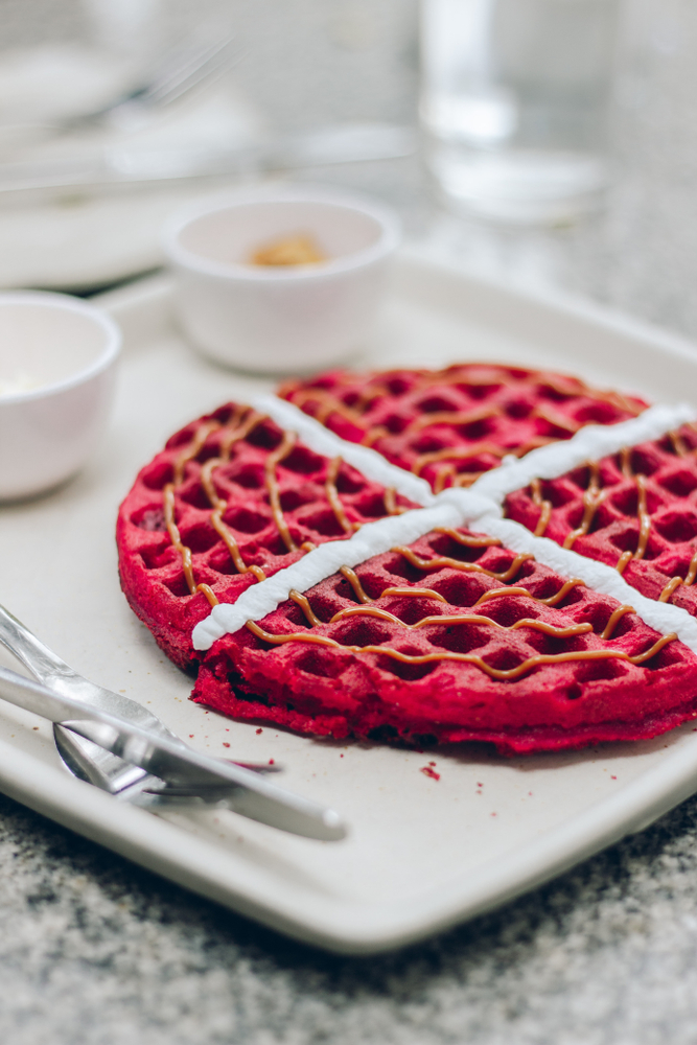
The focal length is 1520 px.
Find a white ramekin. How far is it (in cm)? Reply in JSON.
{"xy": [279, 293], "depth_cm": 47.4}
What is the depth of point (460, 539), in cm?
39.1
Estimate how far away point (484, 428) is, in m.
0.436
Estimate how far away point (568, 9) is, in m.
0.575
